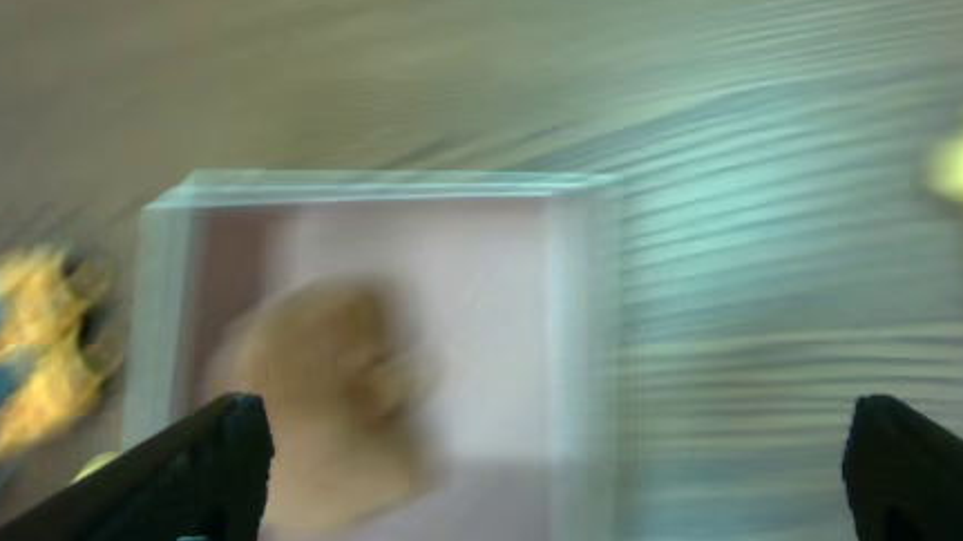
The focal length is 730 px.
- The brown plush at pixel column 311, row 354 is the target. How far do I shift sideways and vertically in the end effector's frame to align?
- left 10.5 centimeters and down 13.6 centimeters
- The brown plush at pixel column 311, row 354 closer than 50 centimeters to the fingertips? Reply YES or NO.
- YES
